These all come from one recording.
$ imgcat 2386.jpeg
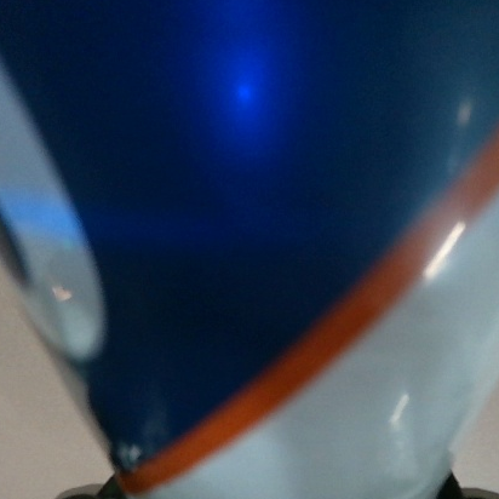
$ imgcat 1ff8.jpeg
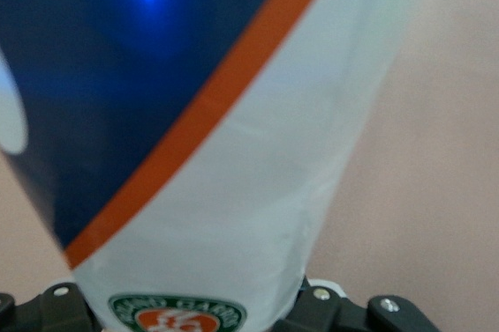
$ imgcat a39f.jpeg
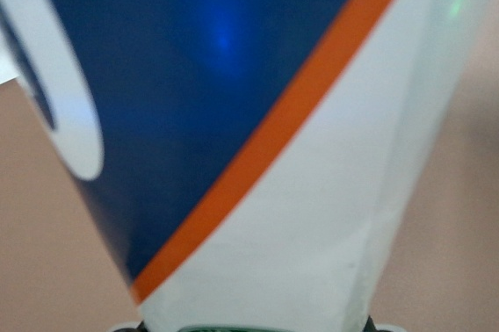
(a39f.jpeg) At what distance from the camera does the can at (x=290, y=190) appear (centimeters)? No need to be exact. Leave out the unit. 6
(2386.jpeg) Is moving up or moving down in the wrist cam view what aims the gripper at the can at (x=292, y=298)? up
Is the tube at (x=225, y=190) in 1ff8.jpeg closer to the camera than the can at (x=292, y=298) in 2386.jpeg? yes
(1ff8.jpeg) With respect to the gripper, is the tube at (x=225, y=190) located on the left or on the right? right
